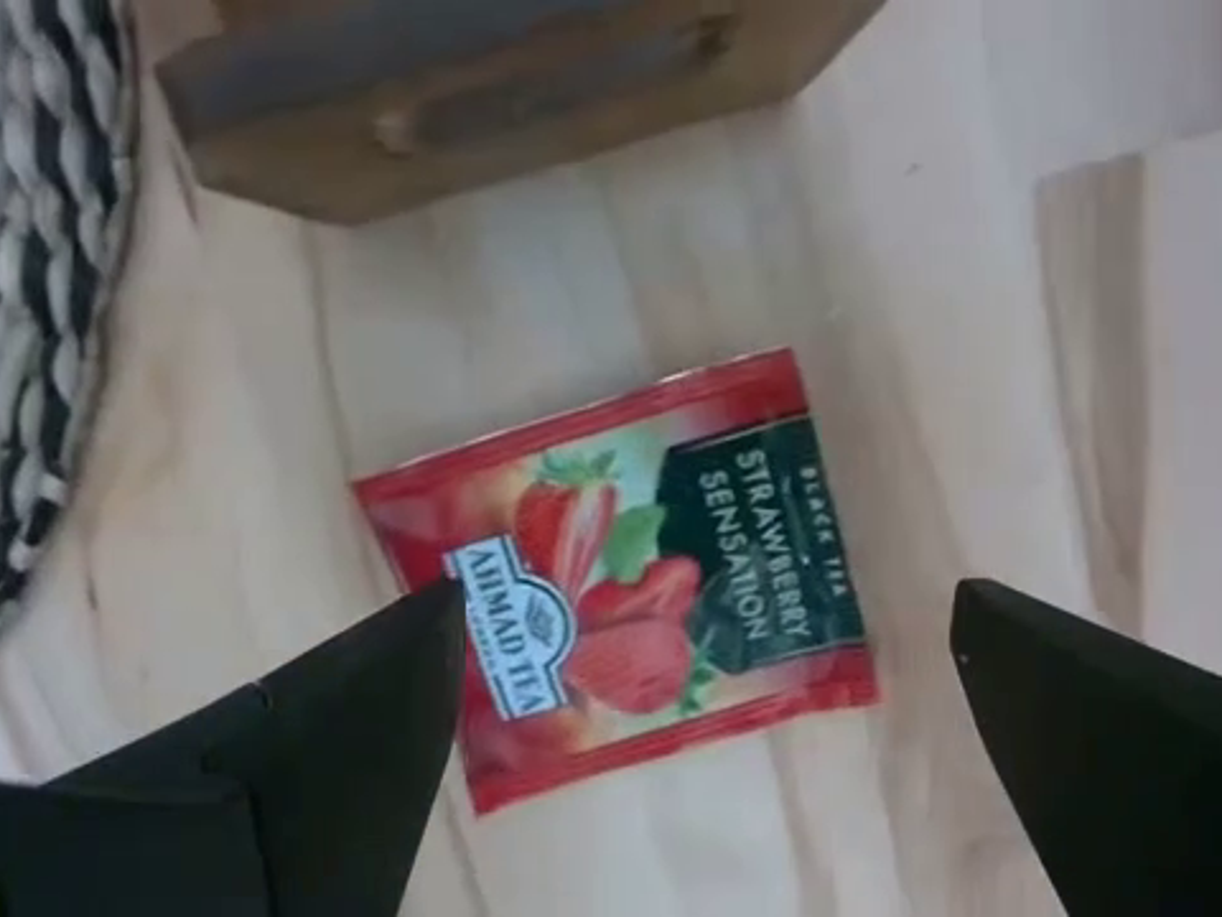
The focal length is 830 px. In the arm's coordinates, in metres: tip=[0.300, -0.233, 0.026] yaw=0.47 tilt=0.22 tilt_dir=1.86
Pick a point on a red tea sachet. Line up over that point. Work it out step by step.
Red tea sachet: at (635, 579)
Going straight down, the gripper lands at: (689, 550)
Offset right in the image: about -0.009 m
Offset up in the image: about -0.004 m
Image right, in the arm's axes = (cos(yaw), sin(yaw)) = (cos(0.47), sin(0.47)) = (0.892, 0.453)
Image up, in the arm's axes = (-sin(yaw), cos(yaw)) = (-0.453, 0.892)
Move = offset right * image right + offset up * image up = -0.009 * (0.892, 0.453) + (-0.004) * (-0.453, 0.892) = (-0.006, -0.008) m
Target = tip + move = (0.300, -0.233) + (-0.006, -0.008) = (0.294, -0.241) m
Length of the move = sqrt((-0.006)^2 + (-0.008)^2) = 0.010 m
Already lined up (within 0.02 m)? 0.010 < 0.02, so yes
